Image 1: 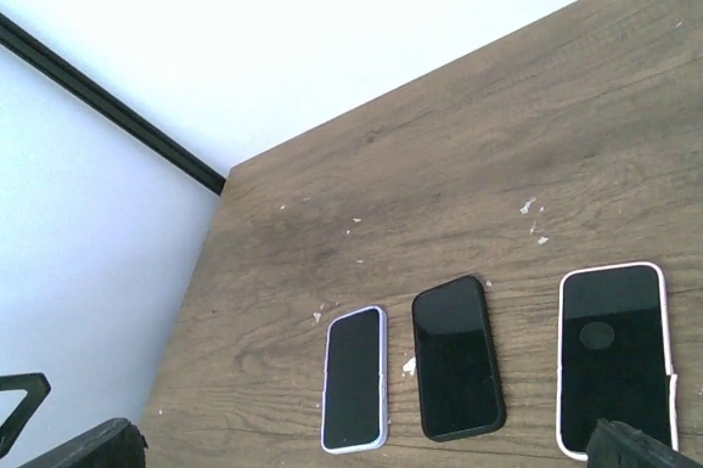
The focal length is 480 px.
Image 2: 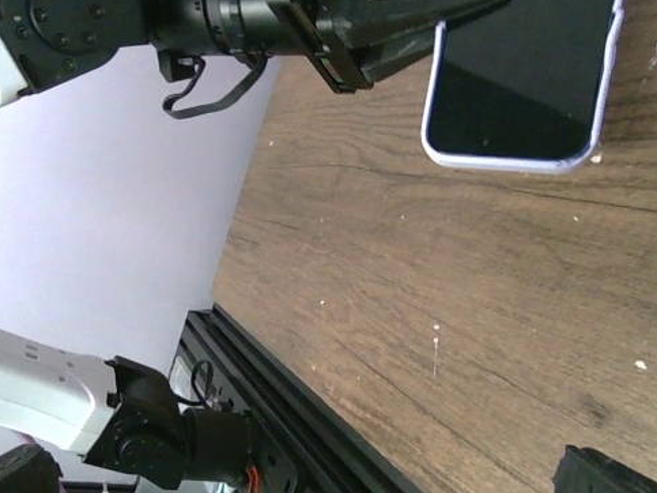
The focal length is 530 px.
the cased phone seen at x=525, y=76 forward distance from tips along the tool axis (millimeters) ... 175
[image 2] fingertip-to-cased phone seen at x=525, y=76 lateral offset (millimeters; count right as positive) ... 95
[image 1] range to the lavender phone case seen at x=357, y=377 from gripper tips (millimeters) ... 406
